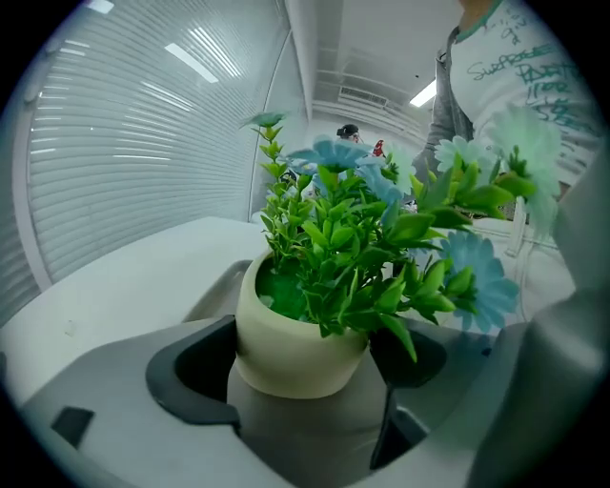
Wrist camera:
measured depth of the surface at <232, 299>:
167 mm
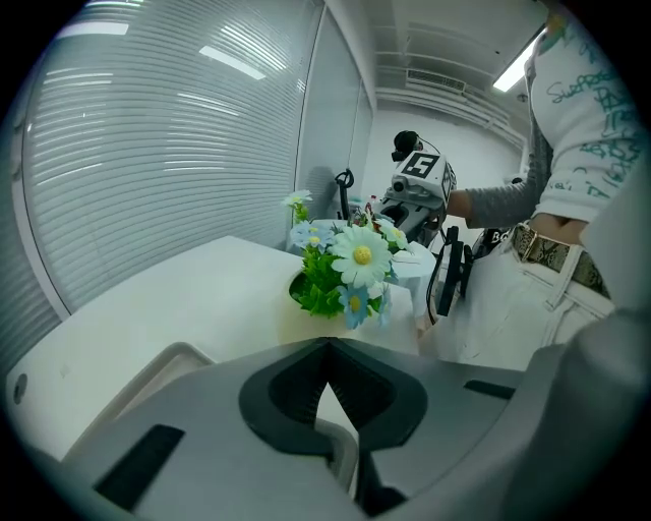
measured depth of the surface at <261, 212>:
727 mm
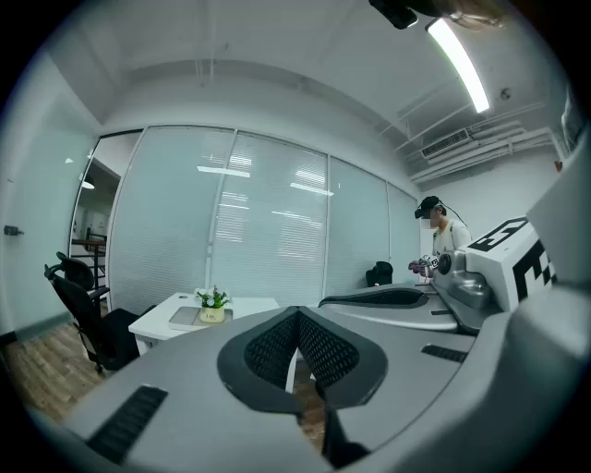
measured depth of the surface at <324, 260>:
1439 mm
